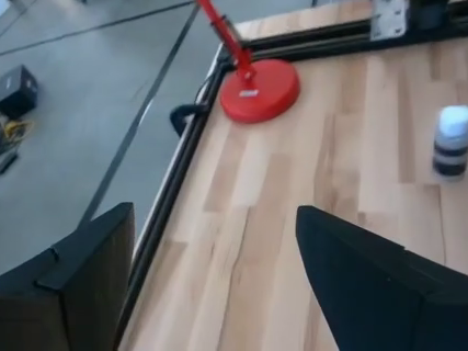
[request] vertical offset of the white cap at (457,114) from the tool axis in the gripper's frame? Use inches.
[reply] 1.1 in down
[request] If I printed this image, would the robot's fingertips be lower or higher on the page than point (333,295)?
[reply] higher
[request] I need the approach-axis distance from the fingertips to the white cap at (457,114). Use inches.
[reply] approximately 10.2 in
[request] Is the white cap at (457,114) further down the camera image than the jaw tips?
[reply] no
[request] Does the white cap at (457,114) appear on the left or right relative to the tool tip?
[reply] right
